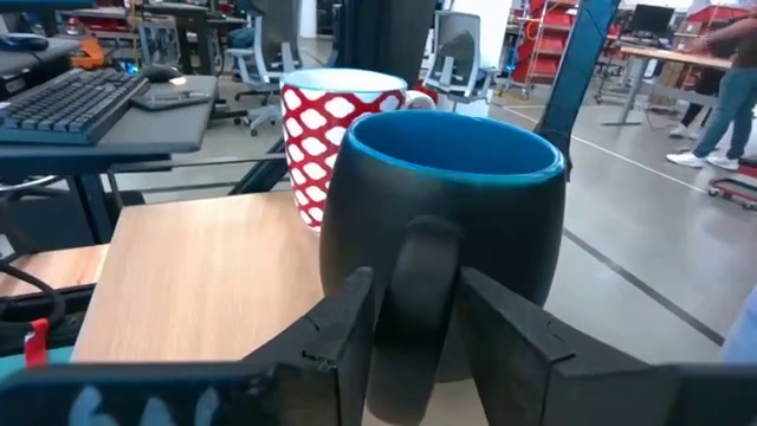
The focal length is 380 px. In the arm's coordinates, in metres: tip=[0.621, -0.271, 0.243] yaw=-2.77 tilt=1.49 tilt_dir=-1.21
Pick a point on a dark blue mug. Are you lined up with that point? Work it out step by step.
Dark blue mug: pixel (444, 231)
Spot straight below the gripper: (417, 283)
Offset right in the picture ≈ 0.007 m
Offset up in the picture ≈ 0.009 m
Picture right, in the arm's axes = (cos(yaw), sin(yaw)) = (cos(-2.77), sin(-2.77)) = (-0.932, -0.363)
Picture up, in the arm's axes = (-sin(yaw), cos(yaw)) = (0.363, -0.932)
Move = offset right × picture right + offset up × picture up = 0.007 × (-0.932, -0.363) + 0.009 × (0.363, -0.932) = (-0.003, -0.011) m
Target = tip + move = (0.621, -0.271) + (-0.003, -0.011) = (0.618, -0.282) m
Distance to move = √((-0.003)² + (-0.011)²) = 0.011 m
Lined up (within 0.02 m)? 0.011 < 0.02, so yes
